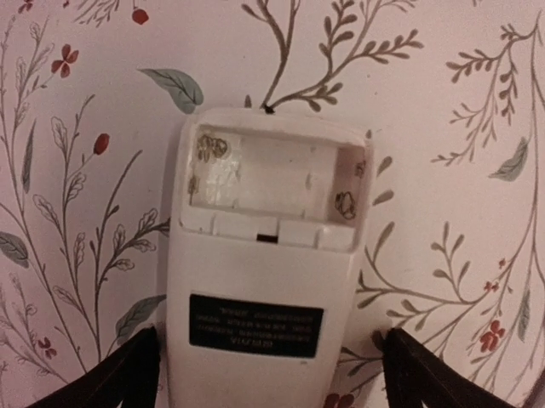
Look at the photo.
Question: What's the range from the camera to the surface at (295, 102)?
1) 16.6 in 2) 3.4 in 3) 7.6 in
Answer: 2) 3.4 in

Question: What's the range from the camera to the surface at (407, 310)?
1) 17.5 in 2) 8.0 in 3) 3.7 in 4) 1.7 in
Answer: 3) 3.7 in

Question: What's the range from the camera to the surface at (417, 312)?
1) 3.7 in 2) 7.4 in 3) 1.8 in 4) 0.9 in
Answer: 1) 3.7 in

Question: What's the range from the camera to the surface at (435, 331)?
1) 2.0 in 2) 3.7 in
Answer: 2) 3.7 in

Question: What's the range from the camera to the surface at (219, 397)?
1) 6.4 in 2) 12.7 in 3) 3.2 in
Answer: 3) 3.2 in

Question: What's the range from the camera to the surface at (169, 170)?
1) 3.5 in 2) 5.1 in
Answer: 1) 3.5 in

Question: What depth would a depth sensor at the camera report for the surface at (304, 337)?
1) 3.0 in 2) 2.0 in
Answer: 1) 3.0 in

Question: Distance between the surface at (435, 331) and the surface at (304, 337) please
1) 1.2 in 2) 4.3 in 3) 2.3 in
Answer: 3) 2.3 in

